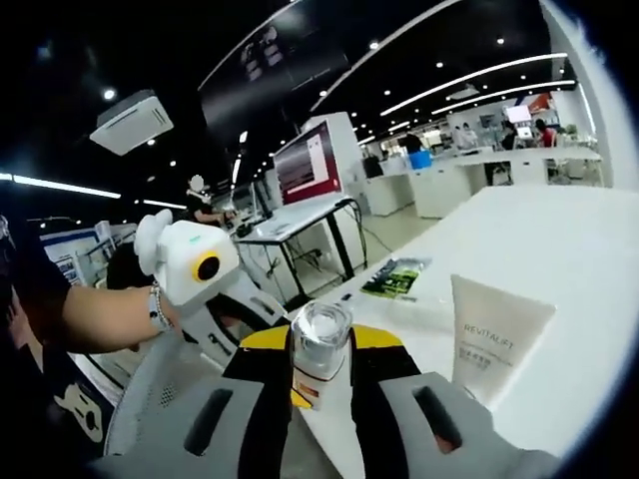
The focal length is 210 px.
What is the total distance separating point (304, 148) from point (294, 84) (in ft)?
0.730

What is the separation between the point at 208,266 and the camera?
143mm

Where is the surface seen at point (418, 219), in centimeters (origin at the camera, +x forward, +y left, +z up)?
(296.9, -147.9, 24.8)

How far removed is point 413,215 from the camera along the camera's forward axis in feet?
10.657

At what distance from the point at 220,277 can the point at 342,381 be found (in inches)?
8.40

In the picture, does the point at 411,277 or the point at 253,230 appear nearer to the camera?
the point at 411,277

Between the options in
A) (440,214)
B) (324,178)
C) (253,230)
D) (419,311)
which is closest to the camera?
(419,311)

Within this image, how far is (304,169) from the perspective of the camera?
685 millimetres

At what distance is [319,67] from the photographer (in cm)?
44.3

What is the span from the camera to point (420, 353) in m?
0.233

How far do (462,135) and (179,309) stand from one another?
633.8 centimetres

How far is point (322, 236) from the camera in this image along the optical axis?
2.110 metres

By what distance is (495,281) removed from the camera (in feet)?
0.921

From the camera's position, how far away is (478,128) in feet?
12.646

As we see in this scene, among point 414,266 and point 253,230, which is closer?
point 414,266

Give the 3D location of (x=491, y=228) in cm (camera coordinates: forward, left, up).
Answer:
(45.8, -48.5, 2.1)

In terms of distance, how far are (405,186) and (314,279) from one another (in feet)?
8.691

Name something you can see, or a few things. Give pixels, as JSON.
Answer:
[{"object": "tube", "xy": [496, 341]}]
